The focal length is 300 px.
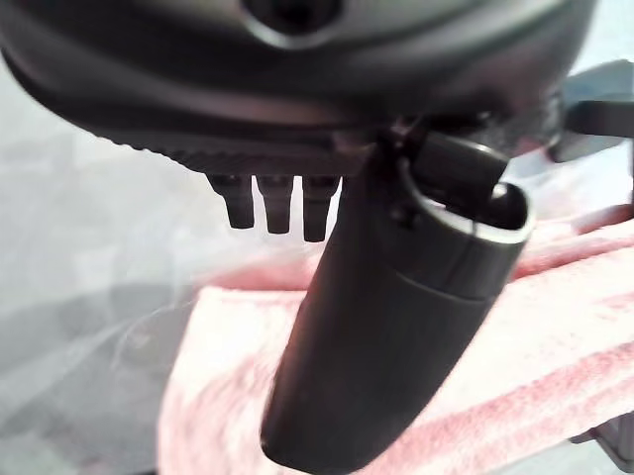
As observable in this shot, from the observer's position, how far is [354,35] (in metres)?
0.039

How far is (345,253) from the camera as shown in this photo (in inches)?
2.39

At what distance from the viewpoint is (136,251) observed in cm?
25.6

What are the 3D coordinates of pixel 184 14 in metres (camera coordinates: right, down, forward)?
(-0.018, -0.031, 0.039)

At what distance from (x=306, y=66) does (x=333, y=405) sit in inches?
2.63

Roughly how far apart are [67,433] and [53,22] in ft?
1.532

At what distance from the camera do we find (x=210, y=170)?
7.5 cm

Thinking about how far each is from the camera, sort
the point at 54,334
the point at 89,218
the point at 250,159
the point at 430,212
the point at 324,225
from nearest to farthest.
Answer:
the point at 430,212 → the point at 250,159 → the point at 324,225 → the point at 89,218 → the point at 54,334

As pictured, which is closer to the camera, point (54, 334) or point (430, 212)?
point (430, 212)

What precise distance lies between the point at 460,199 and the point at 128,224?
0.268 meters

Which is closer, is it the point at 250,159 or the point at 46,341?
the point at 250,159

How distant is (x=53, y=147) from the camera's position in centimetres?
22.1

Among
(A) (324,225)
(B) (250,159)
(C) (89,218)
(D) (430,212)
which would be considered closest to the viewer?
(D) (430,212)

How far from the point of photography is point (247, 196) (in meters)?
0.143

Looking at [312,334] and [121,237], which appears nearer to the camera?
[312,334]

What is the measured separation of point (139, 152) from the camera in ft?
0.738

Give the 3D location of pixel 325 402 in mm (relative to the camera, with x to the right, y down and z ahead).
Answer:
(2, 36, 68)

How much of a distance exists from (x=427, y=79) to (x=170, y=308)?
0.293 metres

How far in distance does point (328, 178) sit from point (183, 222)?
0.606 feet

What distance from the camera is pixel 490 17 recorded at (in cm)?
3.8

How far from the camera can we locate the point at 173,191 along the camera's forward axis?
23.7 cm

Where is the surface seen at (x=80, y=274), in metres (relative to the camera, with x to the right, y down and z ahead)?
(-0.211, 0.024, 0.263)
